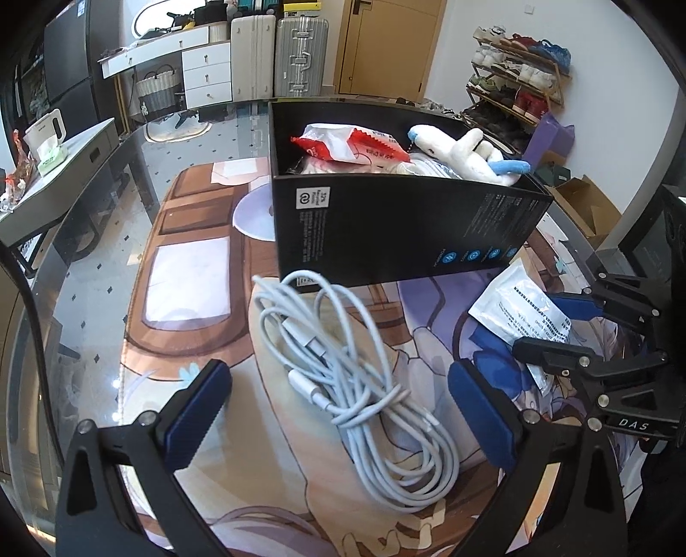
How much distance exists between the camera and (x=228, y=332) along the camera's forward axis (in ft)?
0.414

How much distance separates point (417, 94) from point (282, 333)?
111.79 inches

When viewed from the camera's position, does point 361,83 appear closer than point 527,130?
No

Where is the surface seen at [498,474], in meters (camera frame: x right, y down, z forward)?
(0.083, 0.101, 0.093)

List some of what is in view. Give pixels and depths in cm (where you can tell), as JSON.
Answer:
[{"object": "mat", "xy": [188, 274], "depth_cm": 14.4}, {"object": "packet", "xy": [522, 309], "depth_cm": 14.8}, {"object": "kettle", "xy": [46, 128]}, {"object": "shoe rack", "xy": [515, 76]}, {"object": "coiled white cable", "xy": [386, 450]}, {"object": "cardboard box", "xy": [587, 205]}]

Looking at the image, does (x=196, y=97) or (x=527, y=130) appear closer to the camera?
(x=527, y=130)

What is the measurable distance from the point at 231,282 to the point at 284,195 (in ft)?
0.243

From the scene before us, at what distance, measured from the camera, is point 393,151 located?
0.150 m

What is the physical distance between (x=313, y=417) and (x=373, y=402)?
2.9 cm

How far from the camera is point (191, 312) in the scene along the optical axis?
5.09 inches

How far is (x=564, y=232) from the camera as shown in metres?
0.259

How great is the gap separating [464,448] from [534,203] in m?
0.148

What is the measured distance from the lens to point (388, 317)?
0.474 feet

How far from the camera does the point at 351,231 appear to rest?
0.387 feet

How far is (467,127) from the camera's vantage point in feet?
0.618

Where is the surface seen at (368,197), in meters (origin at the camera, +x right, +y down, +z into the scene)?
(0.011, -0.036, 0.104)

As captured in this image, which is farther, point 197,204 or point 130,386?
point 197,204

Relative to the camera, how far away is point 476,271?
17.7 cm
